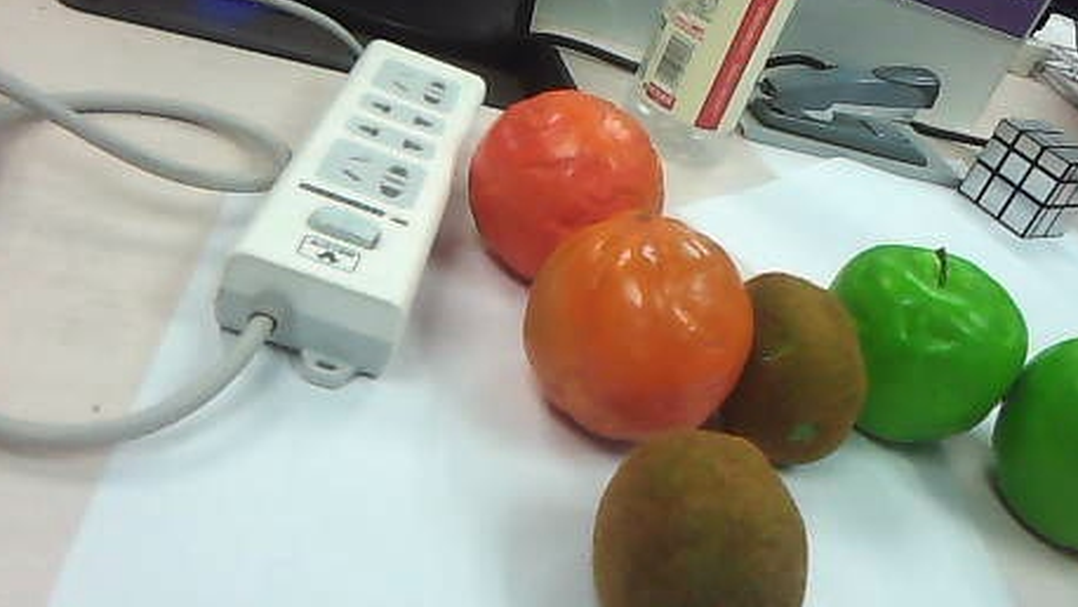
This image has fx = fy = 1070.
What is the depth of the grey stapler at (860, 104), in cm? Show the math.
Physical size ≈ 5.6 cm
Edges: (849, 155), (869, 70)
Size in the image = √((869 − 849)² + (155 − 70)²) = 87 px
Distance = focal length × physical size / size in the image = 1070 × 5.6 / 87 = 68.9 cm
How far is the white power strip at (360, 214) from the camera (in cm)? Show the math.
Physical size ≈ 5.4 cm
Edges: (279, 182), (432, 243)
Size in the image = √((432 − 279)² + (243 − 182)²) = 165 px
Distance = focal length × physical size / size in the image = 1070 × 5.4 / 165 = 35.0 cm
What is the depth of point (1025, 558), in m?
0.405
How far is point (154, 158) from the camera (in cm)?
35.9
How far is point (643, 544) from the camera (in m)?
0.275
